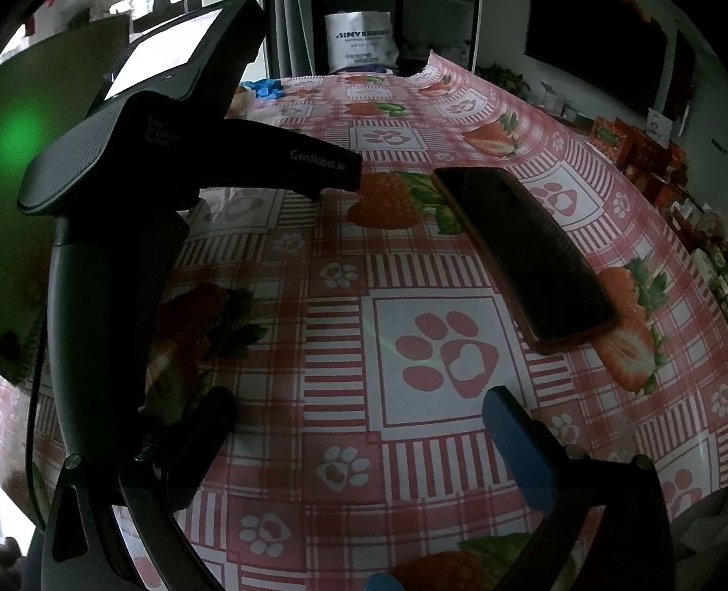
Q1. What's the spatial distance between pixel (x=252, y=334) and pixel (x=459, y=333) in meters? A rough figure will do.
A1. Around 0.10 m.

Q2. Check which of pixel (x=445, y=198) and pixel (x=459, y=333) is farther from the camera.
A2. Pixel (x=445, y=198).

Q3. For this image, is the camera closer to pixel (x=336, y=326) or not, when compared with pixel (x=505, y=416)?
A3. No.

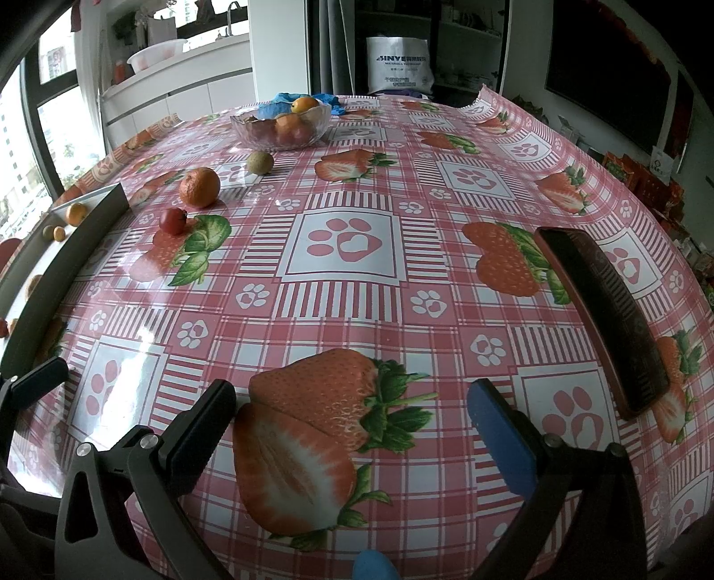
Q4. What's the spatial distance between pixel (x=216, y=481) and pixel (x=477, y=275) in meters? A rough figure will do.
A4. Around 0.18 m.

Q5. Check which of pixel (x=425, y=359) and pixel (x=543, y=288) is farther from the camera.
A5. Pixel (x=543, y=288).

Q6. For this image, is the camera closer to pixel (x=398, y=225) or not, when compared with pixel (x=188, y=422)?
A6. No.

